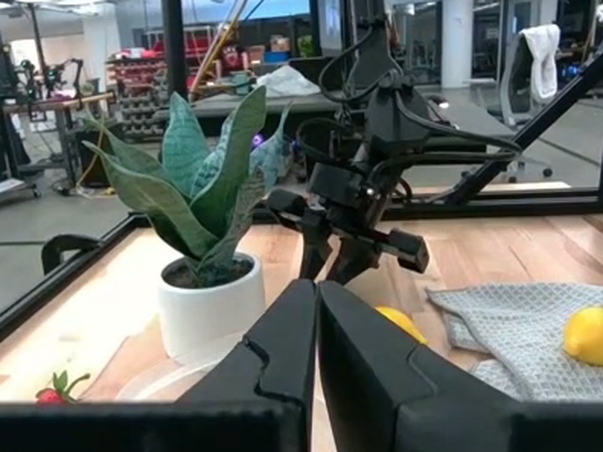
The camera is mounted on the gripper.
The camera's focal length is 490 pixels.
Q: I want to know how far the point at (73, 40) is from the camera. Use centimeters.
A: 463.3 centimeters
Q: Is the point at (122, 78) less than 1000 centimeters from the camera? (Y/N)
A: Y
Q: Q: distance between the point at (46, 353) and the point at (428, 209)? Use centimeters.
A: 53.1 centimeters
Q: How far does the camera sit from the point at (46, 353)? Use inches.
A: 16.9 inches
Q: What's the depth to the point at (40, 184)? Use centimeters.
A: 387.2 centimeters
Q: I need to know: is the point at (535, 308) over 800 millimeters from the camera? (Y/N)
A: N
